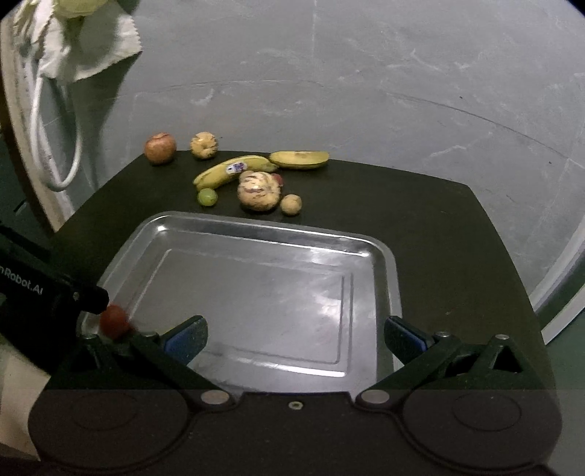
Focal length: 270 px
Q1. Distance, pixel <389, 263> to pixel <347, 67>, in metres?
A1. Around 0.33 metres.

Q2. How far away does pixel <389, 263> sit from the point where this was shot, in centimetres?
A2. Around 29 centimetres.

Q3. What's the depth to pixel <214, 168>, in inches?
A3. Maybe 15 inches.

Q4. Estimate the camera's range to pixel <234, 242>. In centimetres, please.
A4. Its depth is about 32 centimetres.

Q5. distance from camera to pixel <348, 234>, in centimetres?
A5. About 32 centimetres.

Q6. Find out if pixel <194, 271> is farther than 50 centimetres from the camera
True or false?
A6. false

